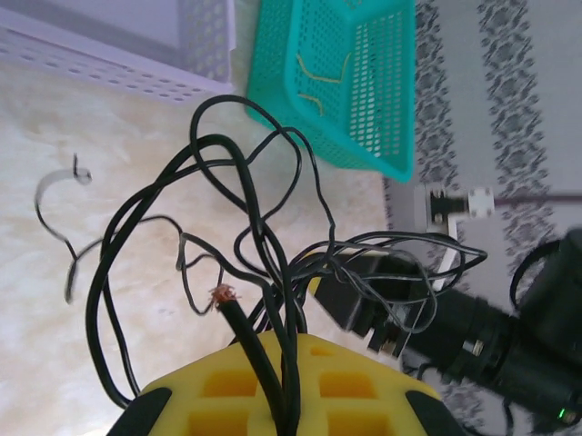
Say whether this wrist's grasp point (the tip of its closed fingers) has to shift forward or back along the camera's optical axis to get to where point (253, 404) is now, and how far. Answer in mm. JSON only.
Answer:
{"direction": "back", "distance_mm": 33}

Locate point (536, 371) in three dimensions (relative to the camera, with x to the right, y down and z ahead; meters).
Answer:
(0.154, 0.092, 0.215)

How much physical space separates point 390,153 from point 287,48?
246 millimetres

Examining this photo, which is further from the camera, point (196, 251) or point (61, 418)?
point (196, 251)

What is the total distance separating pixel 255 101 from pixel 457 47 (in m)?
0.449

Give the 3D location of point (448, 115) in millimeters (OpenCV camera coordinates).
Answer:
(299, -192, 649)

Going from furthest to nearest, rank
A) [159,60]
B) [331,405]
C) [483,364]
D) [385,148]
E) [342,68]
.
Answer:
[342,68]
[385,148]
[159,60]
[483,364]
[331,405]

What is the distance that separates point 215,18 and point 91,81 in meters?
0.123

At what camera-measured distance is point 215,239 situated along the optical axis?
1.240 feet

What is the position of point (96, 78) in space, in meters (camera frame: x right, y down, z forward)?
(-0.153, -0.116, 0.287)

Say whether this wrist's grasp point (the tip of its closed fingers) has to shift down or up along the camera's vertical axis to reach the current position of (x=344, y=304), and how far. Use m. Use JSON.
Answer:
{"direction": "down", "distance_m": 0.025}

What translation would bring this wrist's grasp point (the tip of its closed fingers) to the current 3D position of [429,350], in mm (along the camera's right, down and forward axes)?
(98, 54, 149)

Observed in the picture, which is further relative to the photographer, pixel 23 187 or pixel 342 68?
pixel 342 68

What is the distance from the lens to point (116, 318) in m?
0.299

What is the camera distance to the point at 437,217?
24.8cm

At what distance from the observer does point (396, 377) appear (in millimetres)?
69

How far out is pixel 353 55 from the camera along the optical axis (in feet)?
1.954

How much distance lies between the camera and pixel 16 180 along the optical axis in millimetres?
258

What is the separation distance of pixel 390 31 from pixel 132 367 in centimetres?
58.9

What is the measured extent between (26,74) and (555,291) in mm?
384

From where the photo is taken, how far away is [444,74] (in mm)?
652

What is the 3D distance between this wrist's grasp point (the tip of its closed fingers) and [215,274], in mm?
291

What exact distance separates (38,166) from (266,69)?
0.235 m

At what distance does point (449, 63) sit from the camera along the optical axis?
2.113 ft

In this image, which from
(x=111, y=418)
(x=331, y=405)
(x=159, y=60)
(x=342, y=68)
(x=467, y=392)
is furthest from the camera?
(x=467, y=392)

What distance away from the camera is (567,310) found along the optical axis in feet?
0.624
